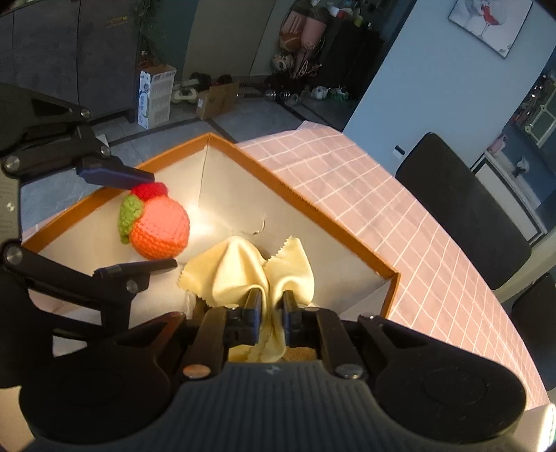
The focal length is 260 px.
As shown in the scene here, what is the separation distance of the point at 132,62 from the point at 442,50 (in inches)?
74.30

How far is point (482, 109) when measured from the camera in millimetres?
1088

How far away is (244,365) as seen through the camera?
0.183 ft

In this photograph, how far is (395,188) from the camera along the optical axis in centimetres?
52.2

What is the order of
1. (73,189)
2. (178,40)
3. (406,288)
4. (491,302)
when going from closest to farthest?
(406,288)
(491,302)
(73,189)
(178,40)

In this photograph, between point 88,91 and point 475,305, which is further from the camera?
point 88,91

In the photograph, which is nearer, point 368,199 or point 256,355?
point 256,355

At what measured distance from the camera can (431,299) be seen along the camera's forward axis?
1.218ft

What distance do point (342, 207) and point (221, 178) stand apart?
0.236 m

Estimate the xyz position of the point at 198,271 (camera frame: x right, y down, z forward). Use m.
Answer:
(-0.047, 0.023, 0.150)

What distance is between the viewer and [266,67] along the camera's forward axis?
88.99 inches

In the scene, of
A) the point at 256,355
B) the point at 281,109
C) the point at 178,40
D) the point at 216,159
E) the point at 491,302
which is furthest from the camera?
the point at 281,109

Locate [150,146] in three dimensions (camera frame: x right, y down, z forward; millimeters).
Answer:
(-763, -520, 1373)

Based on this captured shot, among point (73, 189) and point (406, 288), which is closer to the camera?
point (406, 288)

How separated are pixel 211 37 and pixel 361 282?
2.219 m

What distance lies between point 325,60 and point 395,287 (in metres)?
2.821

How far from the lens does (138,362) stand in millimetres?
53

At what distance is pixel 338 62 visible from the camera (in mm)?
2398

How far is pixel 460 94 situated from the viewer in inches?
45.03

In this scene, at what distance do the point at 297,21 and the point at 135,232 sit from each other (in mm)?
2788

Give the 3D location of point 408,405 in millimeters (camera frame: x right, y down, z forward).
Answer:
(28, 36, 41)

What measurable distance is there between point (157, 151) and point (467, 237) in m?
1.538

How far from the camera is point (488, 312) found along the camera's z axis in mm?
405
